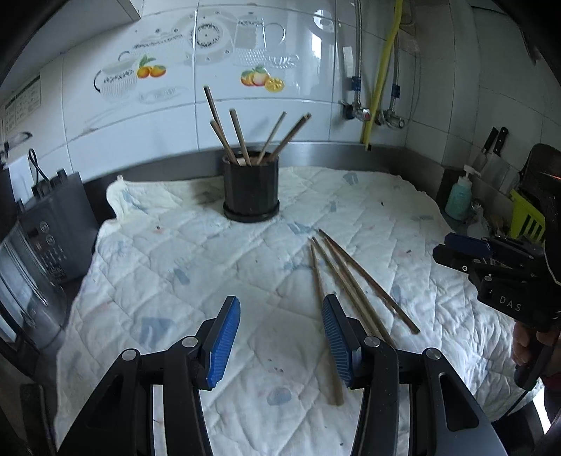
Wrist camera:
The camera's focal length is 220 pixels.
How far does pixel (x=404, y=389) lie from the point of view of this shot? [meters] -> 0.159
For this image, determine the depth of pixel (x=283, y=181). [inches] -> 19.7
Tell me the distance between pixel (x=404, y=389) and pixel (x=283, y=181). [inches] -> 18.6
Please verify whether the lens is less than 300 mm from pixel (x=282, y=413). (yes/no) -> yes
